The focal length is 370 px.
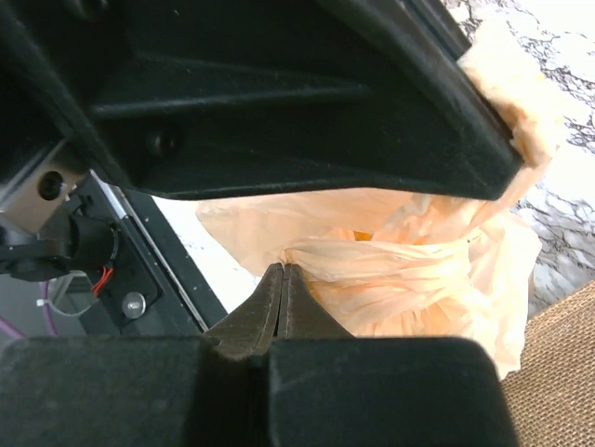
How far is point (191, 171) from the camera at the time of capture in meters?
0.081

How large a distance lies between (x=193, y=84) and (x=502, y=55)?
0.055 m

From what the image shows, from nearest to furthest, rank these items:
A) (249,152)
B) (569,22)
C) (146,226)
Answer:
(249,152)
(569,22)
(146,226)

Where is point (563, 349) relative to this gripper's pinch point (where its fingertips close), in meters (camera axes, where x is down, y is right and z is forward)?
(0.053, 0.162, 0.063)

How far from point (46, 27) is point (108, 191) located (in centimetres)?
45.0

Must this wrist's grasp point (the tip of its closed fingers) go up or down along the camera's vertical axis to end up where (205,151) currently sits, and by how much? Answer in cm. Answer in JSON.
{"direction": "up", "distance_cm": 3.6}

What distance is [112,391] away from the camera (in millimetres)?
31

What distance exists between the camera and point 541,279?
1.048ft

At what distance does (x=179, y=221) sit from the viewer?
425mm

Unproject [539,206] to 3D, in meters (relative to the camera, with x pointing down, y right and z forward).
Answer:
(-0.017, 0.217, 0.327)

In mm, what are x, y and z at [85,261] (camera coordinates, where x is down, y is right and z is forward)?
(38, -229, 387)

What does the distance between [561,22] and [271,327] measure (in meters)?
0.420

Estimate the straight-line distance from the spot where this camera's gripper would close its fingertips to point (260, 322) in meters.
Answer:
0.060

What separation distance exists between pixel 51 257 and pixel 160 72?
0.341 meters

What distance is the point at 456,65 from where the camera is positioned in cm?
6.1

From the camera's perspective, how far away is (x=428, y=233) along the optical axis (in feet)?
0.369

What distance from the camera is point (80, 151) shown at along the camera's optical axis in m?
0.075

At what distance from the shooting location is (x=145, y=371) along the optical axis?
3.2 centimetres

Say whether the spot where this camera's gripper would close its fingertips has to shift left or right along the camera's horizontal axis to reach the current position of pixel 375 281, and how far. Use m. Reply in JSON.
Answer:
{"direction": "right", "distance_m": 0.031}

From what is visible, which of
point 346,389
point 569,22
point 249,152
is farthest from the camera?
point 569,22

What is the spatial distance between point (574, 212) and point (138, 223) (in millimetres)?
456

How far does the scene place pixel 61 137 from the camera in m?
0.072

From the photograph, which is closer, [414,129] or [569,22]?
[414,129]

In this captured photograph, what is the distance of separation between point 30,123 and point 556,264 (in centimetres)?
37.7

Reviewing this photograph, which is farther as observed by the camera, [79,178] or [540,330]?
[540,330]

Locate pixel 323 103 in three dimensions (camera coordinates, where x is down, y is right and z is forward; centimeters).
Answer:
(-2.2, 0.4, 6.6)

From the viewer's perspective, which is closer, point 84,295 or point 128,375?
point 128,375
